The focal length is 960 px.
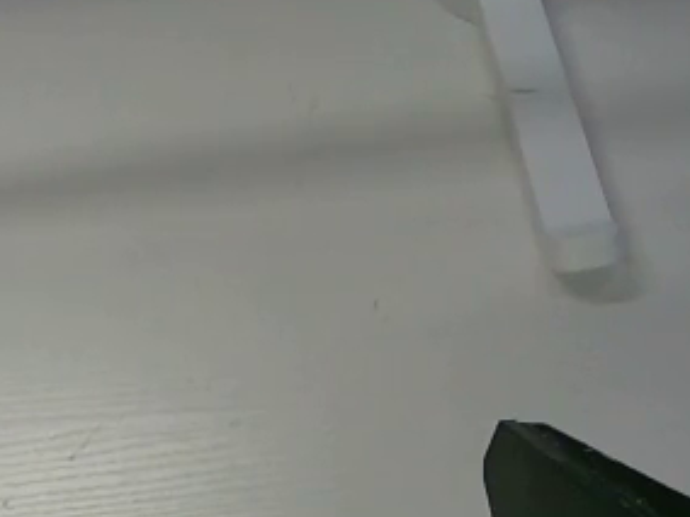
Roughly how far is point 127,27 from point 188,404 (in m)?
0.231

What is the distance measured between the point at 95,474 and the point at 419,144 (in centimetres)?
22.1

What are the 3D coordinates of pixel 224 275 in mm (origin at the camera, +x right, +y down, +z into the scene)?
(-58, 8, 455)

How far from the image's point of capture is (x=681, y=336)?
0.425 meters

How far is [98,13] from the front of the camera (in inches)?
21.36

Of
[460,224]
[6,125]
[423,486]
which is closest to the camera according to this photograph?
[423,486]

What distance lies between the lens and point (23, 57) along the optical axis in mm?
532

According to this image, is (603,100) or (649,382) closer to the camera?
(649,382)

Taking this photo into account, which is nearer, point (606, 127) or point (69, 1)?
point (606, 127)

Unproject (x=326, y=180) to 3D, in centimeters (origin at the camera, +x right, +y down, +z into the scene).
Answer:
(-1.0, -3.8, 47.6)

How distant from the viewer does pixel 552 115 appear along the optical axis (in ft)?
1.507

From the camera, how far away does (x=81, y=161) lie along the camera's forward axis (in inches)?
19.45

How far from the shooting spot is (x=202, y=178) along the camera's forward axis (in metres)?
0.483

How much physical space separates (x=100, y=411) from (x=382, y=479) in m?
0.131

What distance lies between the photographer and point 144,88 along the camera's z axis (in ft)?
1.684

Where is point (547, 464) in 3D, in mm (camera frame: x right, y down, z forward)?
(26, 27, 126)

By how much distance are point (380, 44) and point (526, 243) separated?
0.452 ft

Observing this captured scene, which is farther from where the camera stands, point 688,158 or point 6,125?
point 6,125

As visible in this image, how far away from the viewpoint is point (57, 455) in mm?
417

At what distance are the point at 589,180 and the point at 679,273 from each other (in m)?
0.055

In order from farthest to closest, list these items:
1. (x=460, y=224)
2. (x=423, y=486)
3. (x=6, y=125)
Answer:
(x=6, y=125) > (x=460, y=224) > (x=423, y=486)

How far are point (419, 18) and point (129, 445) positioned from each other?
0.269 m

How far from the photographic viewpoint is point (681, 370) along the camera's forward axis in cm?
41.8
